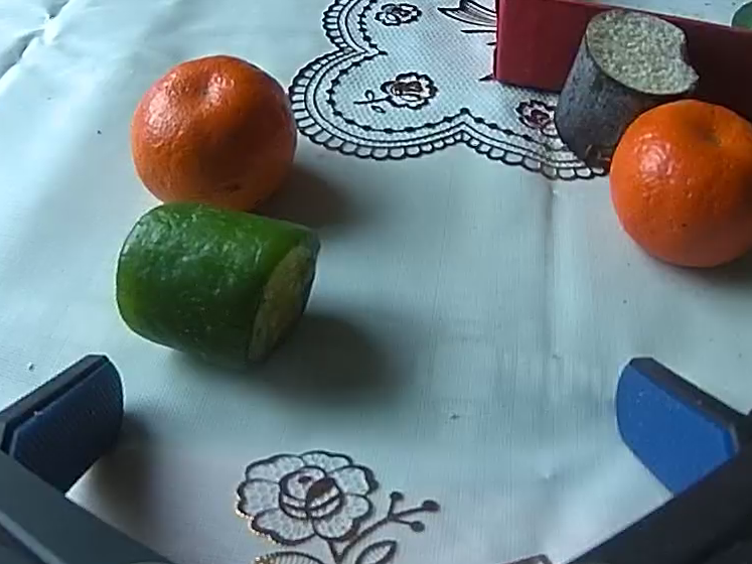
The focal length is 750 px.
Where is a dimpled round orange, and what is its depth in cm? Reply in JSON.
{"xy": [211, 132], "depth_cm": 18.1}
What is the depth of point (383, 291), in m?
0.178
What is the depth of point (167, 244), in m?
0.149
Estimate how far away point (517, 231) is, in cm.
19.3
